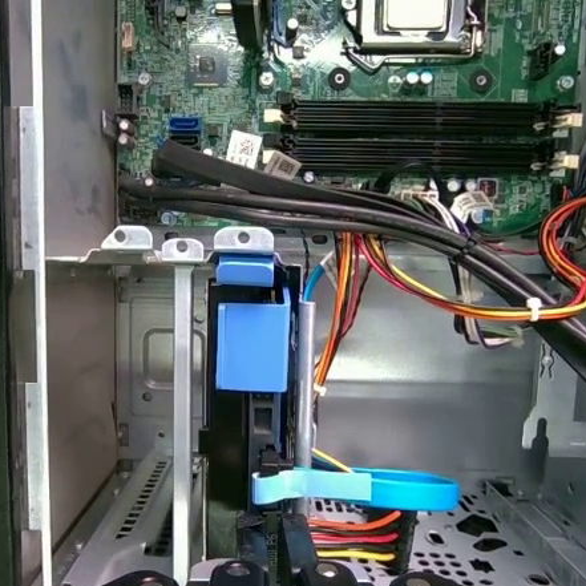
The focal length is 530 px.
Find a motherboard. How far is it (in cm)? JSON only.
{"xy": [344, 93], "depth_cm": 28.0}
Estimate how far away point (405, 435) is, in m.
0.313
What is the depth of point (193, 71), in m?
0.283
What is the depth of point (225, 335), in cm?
15.4
